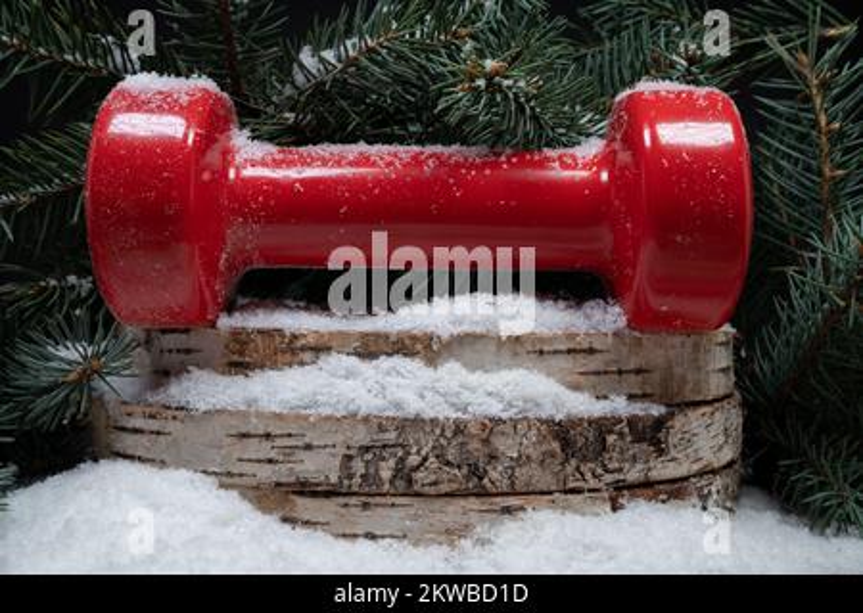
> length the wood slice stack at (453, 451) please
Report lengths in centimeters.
~17.4 centimeters
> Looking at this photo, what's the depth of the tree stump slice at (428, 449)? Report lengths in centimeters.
~45.6 centimeters
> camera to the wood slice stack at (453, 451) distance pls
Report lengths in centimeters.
~45.5 centimeters
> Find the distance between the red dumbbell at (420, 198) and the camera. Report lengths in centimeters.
~46.6 centimeters
